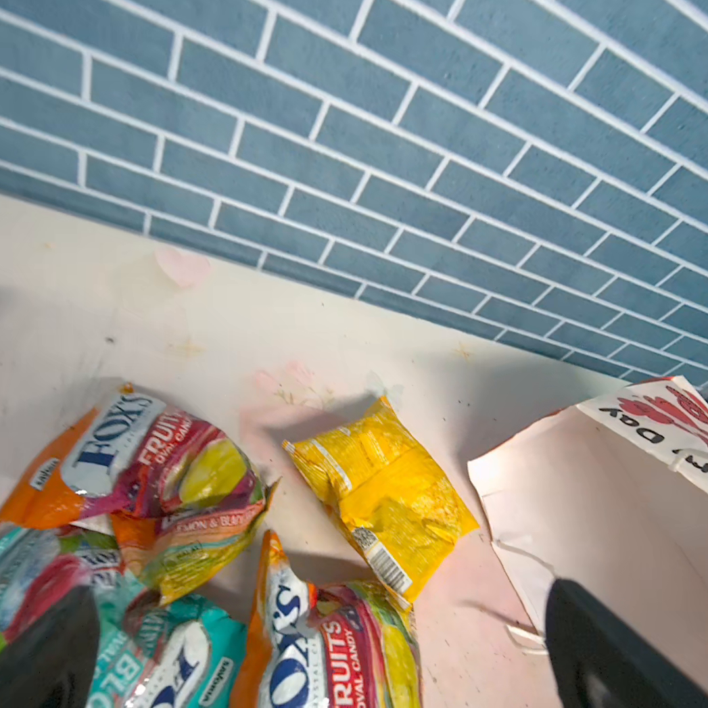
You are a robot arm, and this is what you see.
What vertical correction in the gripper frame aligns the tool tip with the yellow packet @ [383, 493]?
0.157 m down

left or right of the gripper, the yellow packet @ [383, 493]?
right

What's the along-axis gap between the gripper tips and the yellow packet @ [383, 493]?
about 0.190 m

